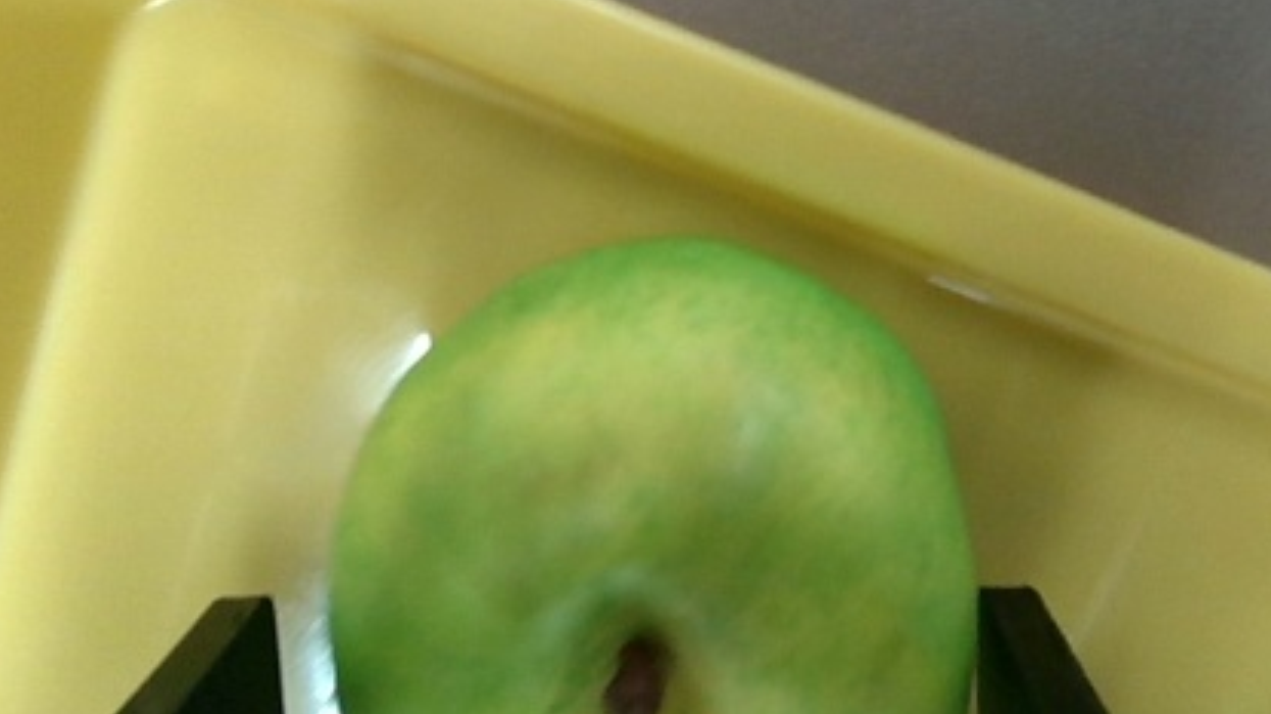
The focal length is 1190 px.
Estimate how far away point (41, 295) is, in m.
0.182
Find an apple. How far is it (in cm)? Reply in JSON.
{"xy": [650, 589], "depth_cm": 12.3}
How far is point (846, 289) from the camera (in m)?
0.176
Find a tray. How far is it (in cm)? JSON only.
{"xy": [173, 130], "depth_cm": 17.6}
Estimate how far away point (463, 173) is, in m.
0.175
